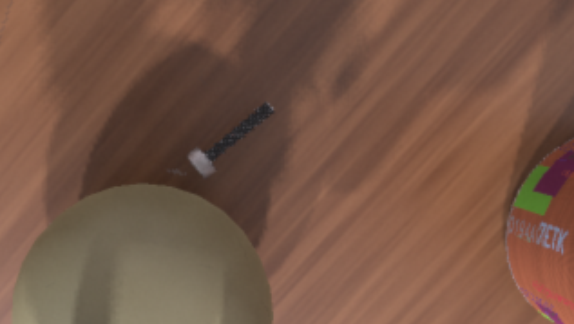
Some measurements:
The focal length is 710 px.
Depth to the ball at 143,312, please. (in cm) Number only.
12.4
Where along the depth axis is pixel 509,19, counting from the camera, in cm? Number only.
18.7
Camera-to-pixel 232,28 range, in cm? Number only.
17.7
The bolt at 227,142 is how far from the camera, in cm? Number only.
17.4
